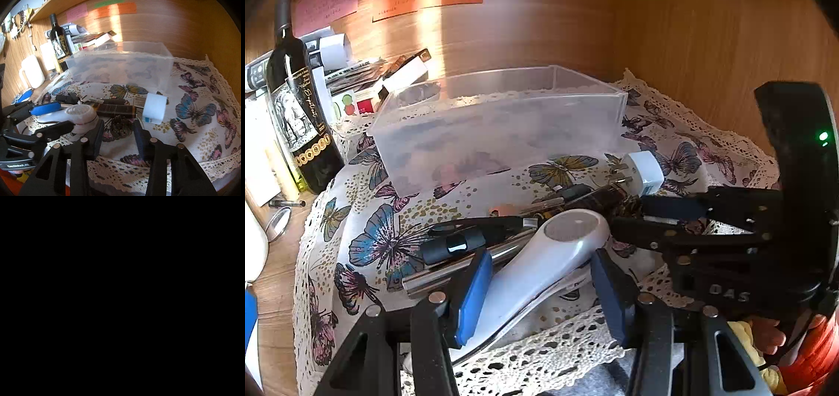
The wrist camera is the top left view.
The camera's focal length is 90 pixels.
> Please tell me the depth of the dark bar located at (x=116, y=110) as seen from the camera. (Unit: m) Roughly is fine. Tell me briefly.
That's 0.14 meters.
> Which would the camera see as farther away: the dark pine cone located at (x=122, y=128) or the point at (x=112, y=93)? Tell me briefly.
The point at (x=112, y=93) is farther.
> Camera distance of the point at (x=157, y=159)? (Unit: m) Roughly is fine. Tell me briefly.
Somewhere near 0.05 meters.
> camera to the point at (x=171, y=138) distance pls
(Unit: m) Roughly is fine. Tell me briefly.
Maybe 0.10 meters.
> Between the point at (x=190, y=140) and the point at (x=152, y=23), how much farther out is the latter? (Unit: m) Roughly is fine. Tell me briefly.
Estimated 0.18 meters.
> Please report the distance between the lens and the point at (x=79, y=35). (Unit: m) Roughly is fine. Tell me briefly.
Around 0.31 meters.
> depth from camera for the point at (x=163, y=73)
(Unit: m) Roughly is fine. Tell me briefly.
About 0.15 meters from the camera.
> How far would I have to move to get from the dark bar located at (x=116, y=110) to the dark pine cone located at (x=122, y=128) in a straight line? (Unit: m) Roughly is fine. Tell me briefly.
Around 0.03 meters, point to point.
